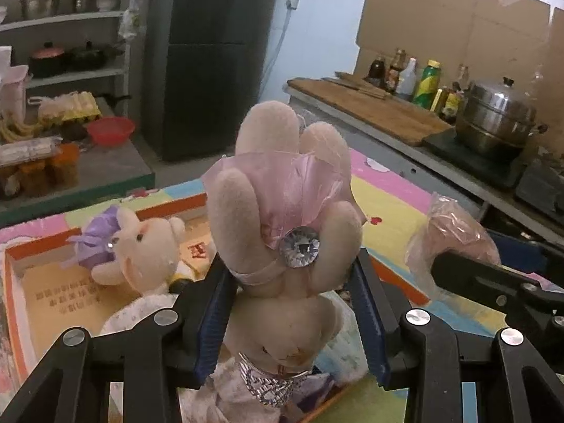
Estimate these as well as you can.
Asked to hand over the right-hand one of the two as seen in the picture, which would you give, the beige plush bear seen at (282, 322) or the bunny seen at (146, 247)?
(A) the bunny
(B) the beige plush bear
(B)
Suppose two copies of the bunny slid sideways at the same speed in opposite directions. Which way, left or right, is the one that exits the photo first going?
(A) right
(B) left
(B)
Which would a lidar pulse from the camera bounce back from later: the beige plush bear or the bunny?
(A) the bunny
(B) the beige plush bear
(A)
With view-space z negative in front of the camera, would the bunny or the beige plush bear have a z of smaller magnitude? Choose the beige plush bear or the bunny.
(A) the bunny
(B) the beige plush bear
(B)
